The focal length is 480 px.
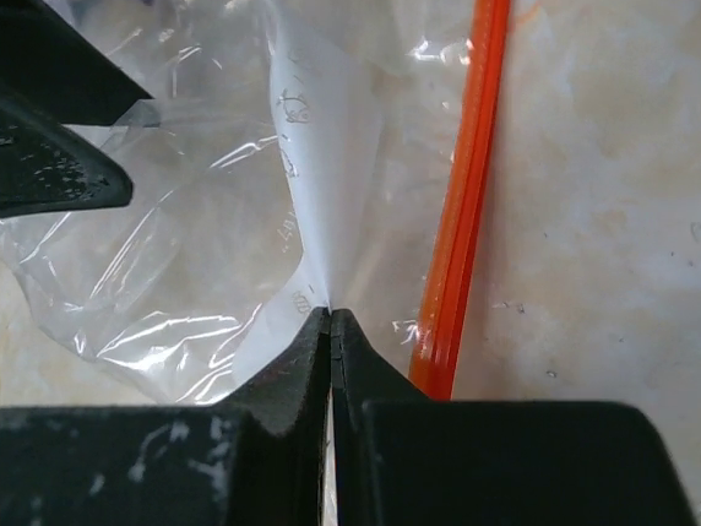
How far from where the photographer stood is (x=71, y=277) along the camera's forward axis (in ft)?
0.880

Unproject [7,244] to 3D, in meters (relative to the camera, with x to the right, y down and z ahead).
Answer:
(-0.222, -0.012, 0.305)

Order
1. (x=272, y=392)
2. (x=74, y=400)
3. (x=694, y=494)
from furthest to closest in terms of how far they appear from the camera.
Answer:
(x=74, y=400) → (x=694, y=494) → (x=272, y=392)

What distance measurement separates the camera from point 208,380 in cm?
21.1

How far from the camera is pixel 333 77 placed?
0.542ft

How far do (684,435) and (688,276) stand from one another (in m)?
0.044

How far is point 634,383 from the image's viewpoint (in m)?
0.140

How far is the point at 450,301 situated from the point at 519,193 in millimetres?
45

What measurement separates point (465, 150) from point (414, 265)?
4.5 cm

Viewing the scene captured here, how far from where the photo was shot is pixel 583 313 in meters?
0.149

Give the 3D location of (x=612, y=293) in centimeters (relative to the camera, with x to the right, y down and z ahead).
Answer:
(8.0, 0.9, 14.6)

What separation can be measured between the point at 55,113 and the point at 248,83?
0.296 feet

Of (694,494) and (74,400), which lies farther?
(74,400)

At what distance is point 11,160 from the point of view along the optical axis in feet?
0.462

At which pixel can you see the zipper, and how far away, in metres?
[467, 191], 0.164 metres

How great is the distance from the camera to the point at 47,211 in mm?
152

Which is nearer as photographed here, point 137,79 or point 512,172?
point 512,172

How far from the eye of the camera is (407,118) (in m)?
0.188
